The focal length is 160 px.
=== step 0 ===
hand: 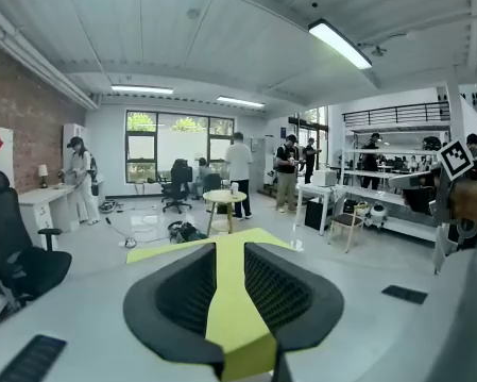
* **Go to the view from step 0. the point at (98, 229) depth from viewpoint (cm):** 248
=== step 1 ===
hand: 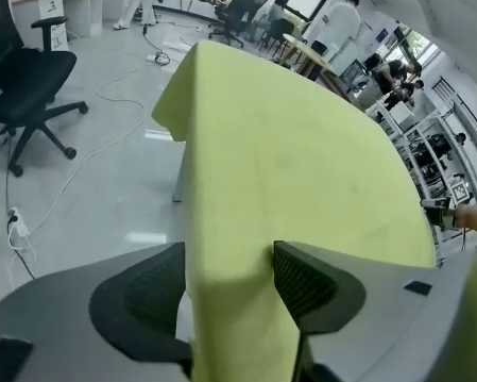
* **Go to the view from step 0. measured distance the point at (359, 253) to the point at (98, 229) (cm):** 453
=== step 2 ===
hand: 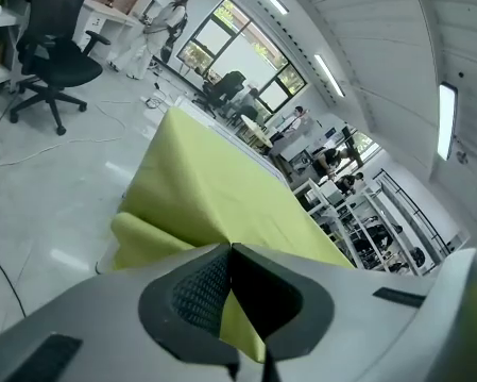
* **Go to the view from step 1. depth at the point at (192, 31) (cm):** 209
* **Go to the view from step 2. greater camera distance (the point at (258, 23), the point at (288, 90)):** point at (288, 90)
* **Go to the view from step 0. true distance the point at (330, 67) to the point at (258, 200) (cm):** 404
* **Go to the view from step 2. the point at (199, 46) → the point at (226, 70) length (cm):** 120
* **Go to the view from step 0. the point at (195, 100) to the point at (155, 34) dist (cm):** 343
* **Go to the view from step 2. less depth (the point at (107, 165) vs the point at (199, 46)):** point at (107, 165)
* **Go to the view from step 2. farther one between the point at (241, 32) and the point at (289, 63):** point at (289, 63)
